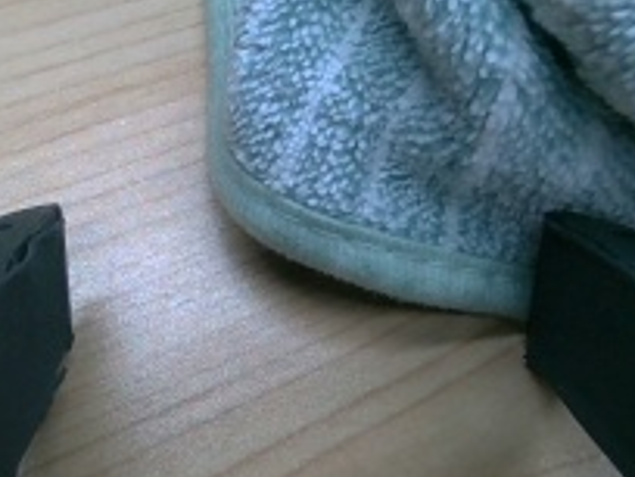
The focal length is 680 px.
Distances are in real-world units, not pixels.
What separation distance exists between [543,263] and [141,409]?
5.9cm

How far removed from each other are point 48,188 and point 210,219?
29 millimetres

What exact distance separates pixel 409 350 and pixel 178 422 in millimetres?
37

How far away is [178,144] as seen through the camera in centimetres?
11.9

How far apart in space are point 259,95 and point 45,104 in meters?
0.045

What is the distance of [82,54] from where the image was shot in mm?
126

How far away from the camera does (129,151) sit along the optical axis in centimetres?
11.8

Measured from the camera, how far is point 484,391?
0.345ft

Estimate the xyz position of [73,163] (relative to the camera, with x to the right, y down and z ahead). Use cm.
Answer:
(-4.3, -1.3, 11.5)

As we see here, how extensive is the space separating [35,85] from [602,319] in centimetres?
10.2

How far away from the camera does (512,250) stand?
107mm

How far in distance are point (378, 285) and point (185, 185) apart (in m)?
0.037

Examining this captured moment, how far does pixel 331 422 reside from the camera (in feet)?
0.329

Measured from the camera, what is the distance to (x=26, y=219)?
84 millimetres

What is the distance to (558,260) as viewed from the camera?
8.9 cm

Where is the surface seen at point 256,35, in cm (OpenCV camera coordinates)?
(-1.0, -3.2, 10.6)

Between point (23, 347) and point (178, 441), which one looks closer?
point (23, 347)

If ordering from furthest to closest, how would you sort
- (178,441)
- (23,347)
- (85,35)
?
(85,35)
(178,441)
(23,347)

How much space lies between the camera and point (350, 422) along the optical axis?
10.1cm

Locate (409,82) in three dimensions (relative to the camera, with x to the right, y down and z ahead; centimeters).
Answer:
(1.3, -2.3, 9.9)

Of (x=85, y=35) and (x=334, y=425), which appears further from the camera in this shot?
(x=85, y=35)

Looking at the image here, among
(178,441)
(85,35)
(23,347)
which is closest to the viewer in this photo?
(23,347)
